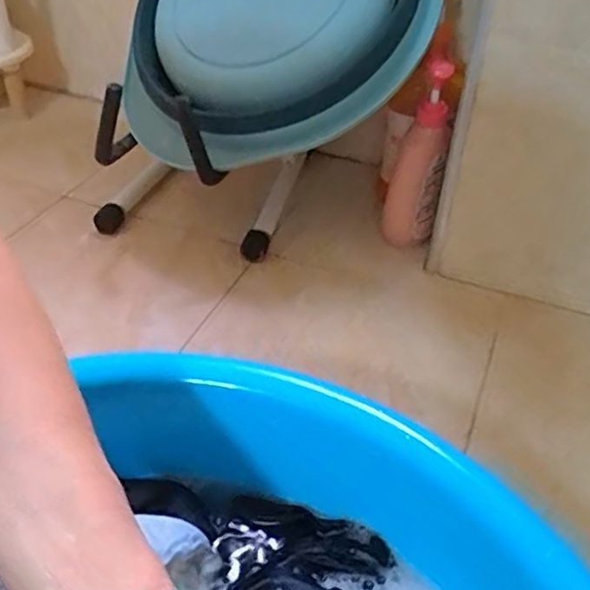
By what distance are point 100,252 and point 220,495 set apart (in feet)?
1.463

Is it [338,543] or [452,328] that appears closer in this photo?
[338,543]

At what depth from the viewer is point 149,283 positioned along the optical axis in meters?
0.755

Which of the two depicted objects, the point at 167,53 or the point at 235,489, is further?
the point at 167,53

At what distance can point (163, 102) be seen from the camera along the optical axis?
2.290 ft

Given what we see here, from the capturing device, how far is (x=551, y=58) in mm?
587

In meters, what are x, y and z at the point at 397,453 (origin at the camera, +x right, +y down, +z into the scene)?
(0.060, 0.092, 0.373)

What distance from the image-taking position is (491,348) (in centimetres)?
68.9

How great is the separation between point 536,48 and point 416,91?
0.186 meters

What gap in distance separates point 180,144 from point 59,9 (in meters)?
0.519

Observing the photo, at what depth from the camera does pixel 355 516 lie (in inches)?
15.91

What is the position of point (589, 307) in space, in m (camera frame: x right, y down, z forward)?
(0.339, 0.014, 0.737)

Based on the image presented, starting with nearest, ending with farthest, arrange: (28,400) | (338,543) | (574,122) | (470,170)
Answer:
(28,400) → (338,543) → (574,122) → (470,170)

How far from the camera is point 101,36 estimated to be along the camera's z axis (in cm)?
102.3

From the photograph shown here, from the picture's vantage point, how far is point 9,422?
0.879 feet

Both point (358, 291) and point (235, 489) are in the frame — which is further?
point (358, 291)

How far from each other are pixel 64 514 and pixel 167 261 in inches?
22.19

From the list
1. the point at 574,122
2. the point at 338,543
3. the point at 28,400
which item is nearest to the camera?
the point at 28,400

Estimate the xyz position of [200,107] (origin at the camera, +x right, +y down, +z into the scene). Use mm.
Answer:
(-101, -201, 687)

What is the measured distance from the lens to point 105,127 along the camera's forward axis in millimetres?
692

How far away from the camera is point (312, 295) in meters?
0.759

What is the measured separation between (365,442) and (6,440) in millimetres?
200

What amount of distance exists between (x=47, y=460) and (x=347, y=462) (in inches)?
7.27
